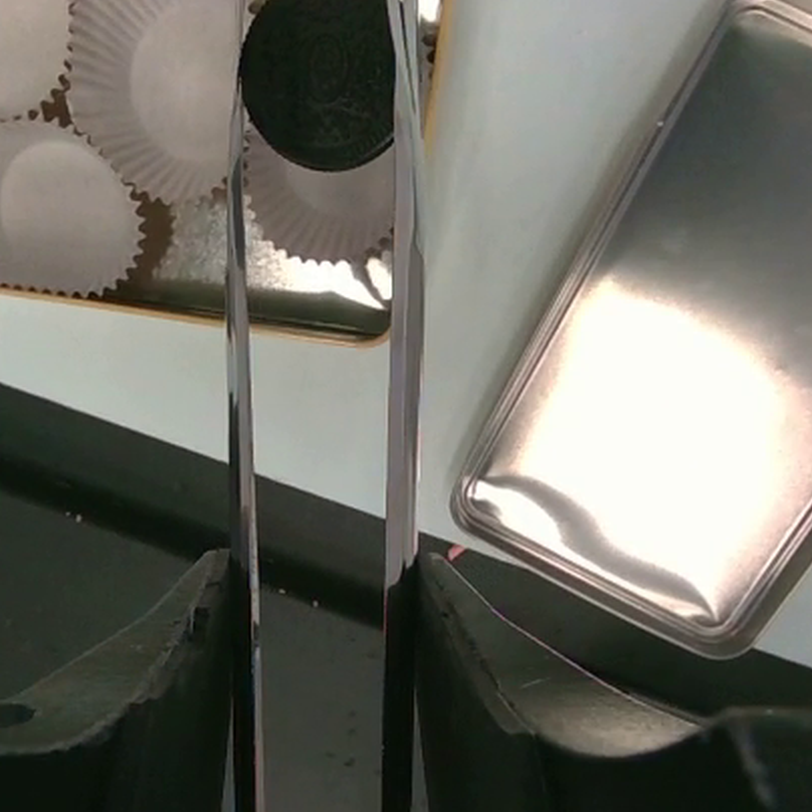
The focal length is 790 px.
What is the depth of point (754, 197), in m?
0.247
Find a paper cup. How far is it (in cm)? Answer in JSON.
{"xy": [17, 204], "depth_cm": 25.9}
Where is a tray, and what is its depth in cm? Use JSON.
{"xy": [750, 336], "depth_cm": 25.8}
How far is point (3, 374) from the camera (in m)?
0.308
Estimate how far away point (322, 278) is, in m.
0.267
